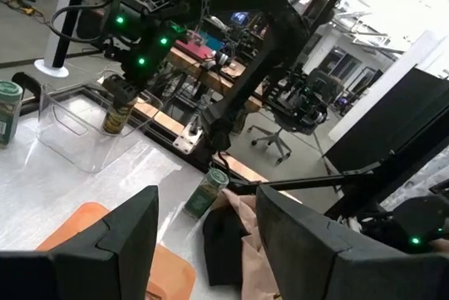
> I need to center on the green-lidded spice jar at (x=5, y=91). Shift left or right?
left
